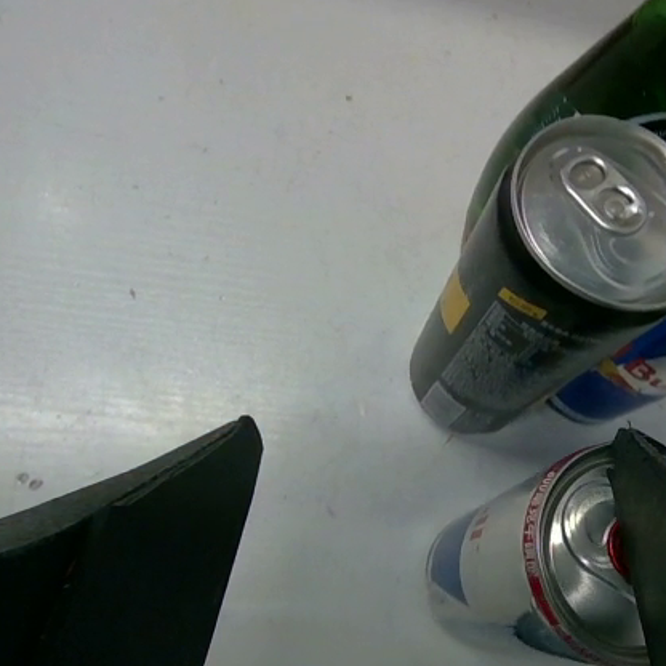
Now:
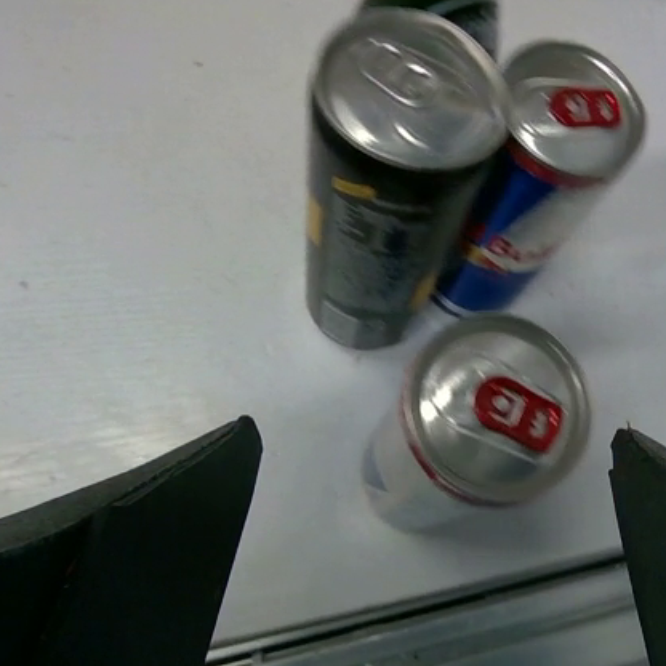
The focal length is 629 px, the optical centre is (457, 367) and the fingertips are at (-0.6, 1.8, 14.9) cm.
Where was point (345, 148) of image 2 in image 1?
[526, 262]
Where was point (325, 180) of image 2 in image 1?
[488, 281]
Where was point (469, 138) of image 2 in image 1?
[662, 279]
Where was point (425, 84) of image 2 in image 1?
[628, 208]
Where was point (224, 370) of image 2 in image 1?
[311, 421]
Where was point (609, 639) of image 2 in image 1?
out of view
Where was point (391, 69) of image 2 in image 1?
[595, 186]
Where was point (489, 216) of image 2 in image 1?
[639, 340]
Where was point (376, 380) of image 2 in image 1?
[462, 466]
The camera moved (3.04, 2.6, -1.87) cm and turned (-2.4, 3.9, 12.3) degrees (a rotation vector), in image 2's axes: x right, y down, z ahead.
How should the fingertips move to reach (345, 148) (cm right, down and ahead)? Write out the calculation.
In image 1: (526, 262)
Lens distortion: small
Without the rotation = (526, 262) rotated by (2.4, -3.9, -12.3) degrees = (457, 228)
Parallax in x = 457 - 345 = 112 px
Pixels from centre = 457 - 457 = 0 px
Depth = (focal length × move right - pixels from centre × move ahead) / parallax = (629 × 3.04 - 0 × (-1.87)) / 112 = (1912.16 - 0) / 112 = 1912.16 / 112 = 17.1 cm
Right of the camera = (x - centre x) × depth / focal length = (345 - 457) × 17.1 / 629 = -3.0 cm
Down from the camera = (y - centre y) × depth / focal length = (148 - 367) × 17.1 / 629 = -6.0 cm
From the fingertips = (right, down, depth) - fingertips = (-3.0, -6.0, 17.1) - (-0.6, 1.8, 14.9) = (-2.4, -7.8, 2.2) cm
Is that point where the fingertips would close? no
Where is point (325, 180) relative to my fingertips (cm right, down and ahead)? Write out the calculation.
In image 1: (488, 281)
Lens distortion: small
Without the rotation = (488, 281) rotated by (2.4, -3.9, -12.3) degrees = (424, 254)
Parallax in x = 424 - 325 = 99 px
Pixels from centre = 424 - 457 = -33 px
Depth = (focal length × move right - pixels from centre × move ahead) / parallax = (629 × 3.04 - (-33) × (-1.87)) / 99 = (1912.16 - 61.71) / 99 = 1850.45 / 99 = 18.7 cm
Right of the camera = (x - centre x) × depth / focal length = (325 - 457) × 18.7 / 629 = -3.9 cm
Down from the camera = (y - centre y) × depth / focal length = (180 - 367) × 18.7 / 629 = -5.6 cm
From the fingertips = (right, down, depth) - fingertips = (-3.9, -5.6, 18.7) - (-0.6, 1.8, 14.9) = (-3.3, -7.4, 3.8) cm
Is that point where the fingertips would close? no
